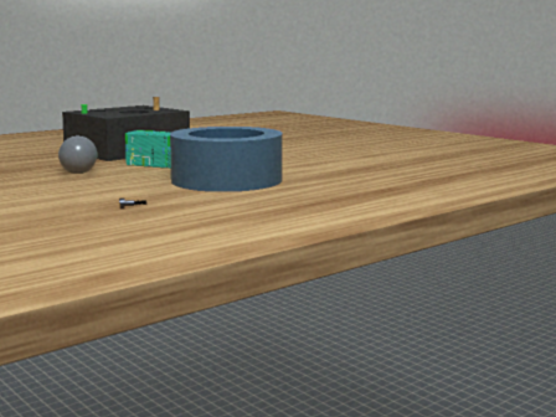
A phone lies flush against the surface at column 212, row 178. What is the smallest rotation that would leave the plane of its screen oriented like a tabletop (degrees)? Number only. 90
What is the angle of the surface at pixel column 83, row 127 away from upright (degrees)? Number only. 0
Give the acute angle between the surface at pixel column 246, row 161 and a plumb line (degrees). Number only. 0
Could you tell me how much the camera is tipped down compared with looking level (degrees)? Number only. 13
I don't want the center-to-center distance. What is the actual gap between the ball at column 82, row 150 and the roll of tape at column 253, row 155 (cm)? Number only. 8.7
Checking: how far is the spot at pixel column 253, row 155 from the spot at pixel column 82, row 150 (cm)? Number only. 19.1
